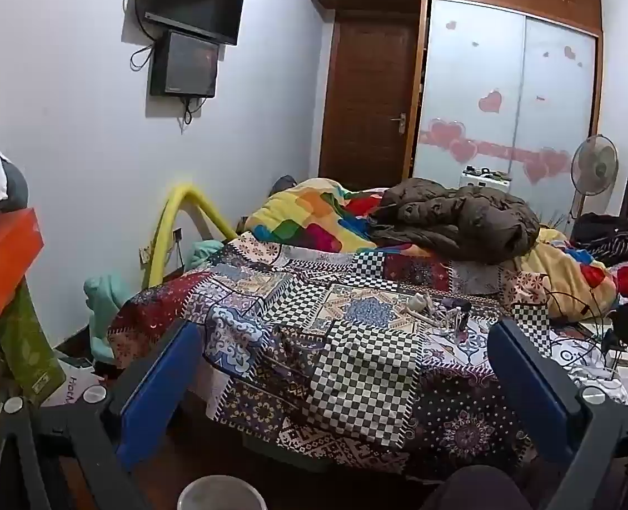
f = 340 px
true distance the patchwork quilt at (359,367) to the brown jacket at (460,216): 57.0 centimeters
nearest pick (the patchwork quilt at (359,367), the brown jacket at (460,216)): The patchwork quilt
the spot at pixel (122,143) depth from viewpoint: 118.4 centimeters
